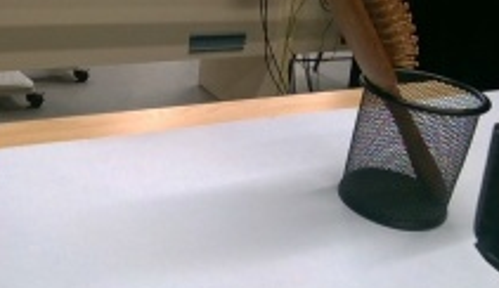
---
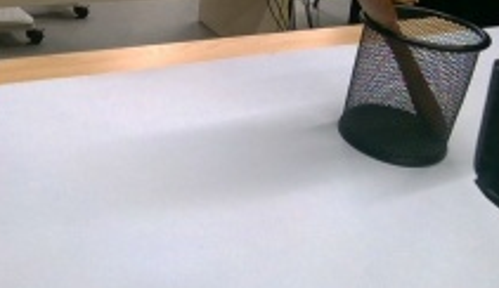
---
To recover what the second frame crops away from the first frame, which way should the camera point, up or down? up
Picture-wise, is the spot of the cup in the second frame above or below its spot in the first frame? above
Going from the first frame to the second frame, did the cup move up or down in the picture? up
